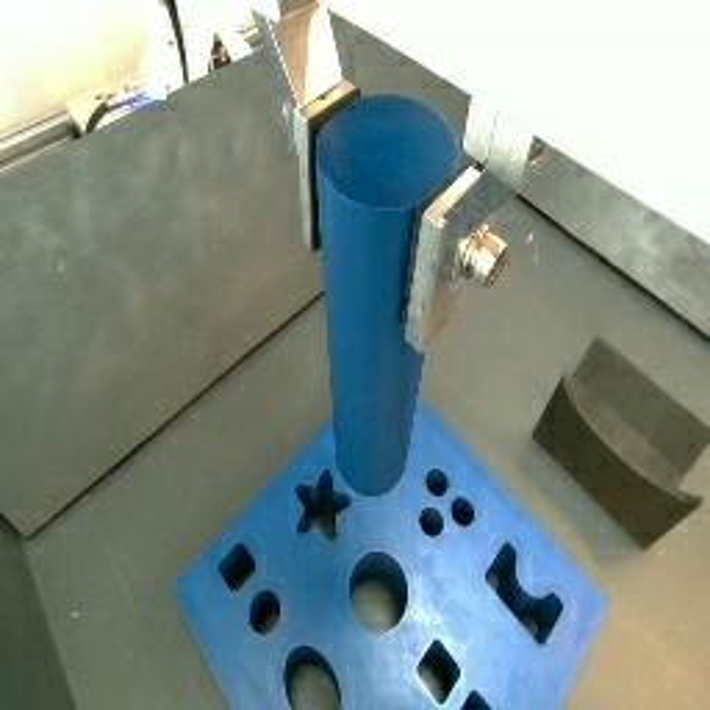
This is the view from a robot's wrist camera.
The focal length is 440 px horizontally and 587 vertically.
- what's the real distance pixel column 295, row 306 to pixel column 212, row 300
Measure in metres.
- 0.095 metres.
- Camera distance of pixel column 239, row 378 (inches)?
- 18.0 inches.
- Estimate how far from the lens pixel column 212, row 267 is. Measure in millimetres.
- 439 millimetres.
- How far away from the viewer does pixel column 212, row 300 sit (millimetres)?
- 442 millimetres.
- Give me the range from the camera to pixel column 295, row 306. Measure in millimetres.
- 495 millimetres.
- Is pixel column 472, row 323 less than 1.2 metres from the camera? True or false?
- True.
